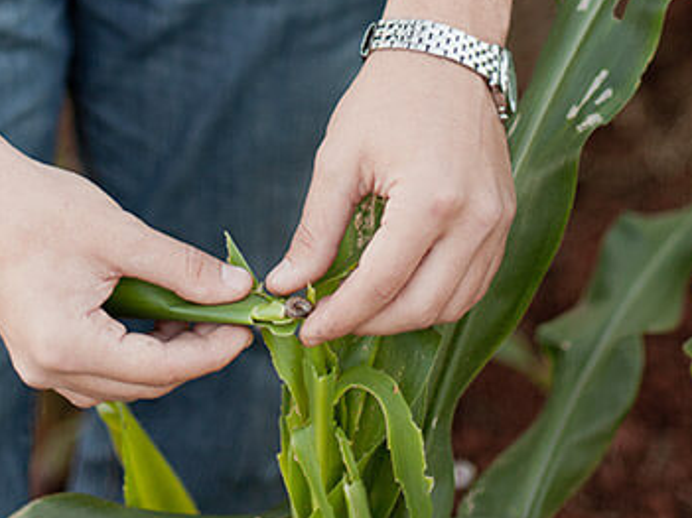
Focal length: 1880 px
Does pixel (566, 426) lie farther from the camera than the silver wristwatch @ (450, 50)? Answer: Yes.
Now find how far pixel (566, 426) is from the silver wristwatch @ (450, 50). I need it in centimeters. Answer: About 35.3 cm.
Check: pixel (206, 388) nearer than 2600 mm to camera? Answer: Yes.
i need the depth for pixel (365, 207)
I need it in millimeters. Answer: About 810 mm.
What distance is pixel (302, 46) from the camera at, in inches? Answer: About 43.1 in.
